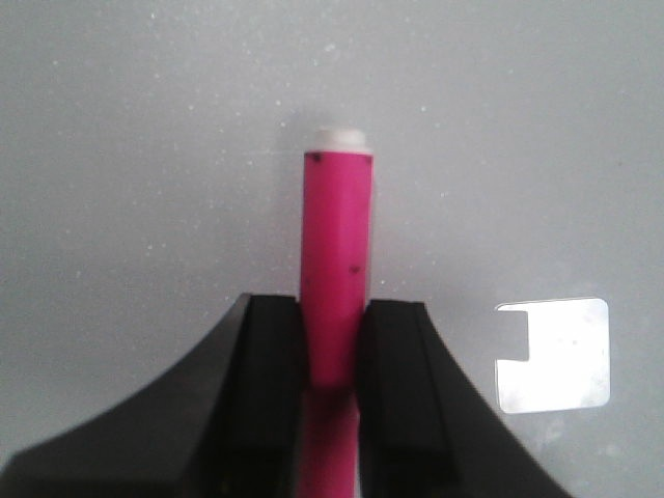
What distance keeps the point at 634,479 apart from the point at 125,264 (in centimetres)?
16.8

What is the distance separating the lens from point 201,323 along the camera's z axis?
0.153 meters

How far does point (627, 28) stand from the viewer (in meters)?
0.144

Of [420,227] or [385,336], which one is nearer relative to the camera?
[385,336]

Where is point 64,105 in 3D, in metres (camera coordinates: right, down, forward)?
(-0.076, -0.034, 0.146)

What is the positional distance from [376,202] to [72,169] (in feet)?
0.290

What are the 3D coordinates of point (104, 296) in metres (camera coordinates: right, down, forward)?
(-0.068, 0.021, 0.152)

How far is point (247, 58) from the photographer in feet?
0.477

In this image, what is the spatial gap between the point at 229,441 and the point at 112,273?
0.306ft

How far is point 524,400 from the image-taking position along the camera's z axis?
0.507 ft

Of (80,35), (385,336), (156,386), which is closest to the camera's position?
(156,386)

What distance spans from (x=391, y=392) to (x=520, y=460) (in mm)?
21

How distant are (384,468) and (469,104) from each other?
0.105m

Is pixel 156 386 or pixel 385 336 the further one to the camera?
pixel 385 336

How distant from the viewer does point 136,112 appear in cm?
14.7

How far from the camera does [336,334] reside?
4.31 inches

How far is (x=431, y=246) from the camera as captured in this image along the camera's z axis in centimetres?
15.0

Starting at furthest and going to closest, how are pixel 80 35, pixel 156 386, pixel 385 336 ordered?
pixel 80 35
pixel 385 336
pixel 156 386

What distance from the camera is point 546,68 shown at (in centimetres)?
14.5

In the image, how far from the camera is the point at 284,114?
5.78 inches

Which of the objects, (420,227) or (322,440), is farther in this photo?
(420,227)

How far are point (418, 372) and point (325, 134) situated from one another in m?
0.052

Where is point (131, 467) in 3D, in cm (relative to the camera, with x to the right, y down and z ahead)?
(-2.4, 2.9, 6.2)
